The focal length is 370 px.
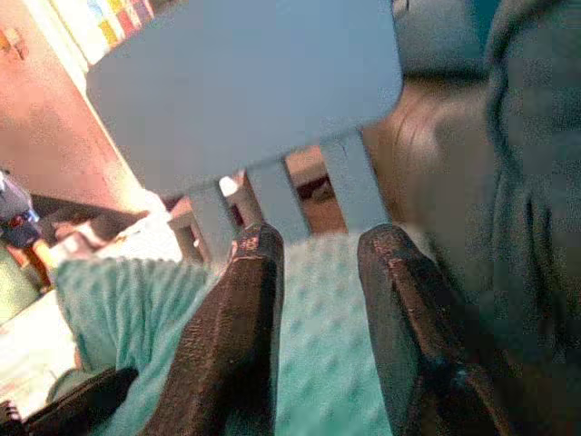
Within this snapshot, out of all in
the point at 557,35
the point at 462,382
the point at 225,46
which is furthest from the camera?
the point at 225,46

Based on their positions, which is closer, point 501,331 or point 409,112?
point 501,331

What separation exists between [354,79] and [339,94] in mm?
21

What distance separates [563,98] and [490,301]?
0.165m

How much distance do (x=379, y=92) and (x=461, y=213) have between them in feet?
0.518

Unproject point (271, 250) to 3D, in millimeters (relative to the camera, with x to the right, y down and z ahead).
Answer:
(-5, 8, 87)

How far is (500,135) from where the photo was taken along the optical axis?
0.197 meters

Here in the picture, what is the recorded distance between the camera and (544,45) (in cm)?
14.2

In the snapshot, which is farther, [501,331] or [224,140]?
[224,140]

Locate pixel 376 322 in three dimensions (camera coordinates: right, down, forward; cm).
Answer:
(2.0, 2.5, 8.7)

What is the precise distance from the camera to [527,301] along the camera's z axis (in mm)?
247

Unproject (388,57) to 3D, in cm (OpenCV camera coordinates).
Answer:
(9.1, -15.0, 34.7)

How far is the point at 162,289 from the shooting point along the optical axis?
33.4 centimetres

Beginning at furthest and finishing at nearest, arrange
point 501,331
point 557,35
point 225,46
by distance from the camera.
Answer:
point 225,46
point 501,331
point 557,35

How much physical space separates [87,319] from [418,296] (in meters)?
0.337

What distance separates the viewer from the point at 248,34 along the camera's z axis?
1.229ft

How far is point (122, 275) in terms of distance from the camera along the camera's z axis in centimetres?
34.3

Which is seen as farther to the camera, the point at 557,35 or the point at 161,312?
the point at 161,312

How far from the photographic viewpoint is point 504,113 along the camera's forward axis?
184mm

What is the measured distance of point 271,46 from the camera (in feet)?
1.224

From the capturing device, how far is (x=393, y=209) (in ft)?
1.403

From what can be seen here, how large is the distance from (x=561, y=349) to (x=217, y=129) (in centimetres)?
38.0

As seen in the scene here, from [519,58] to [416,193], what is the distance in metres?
0.217
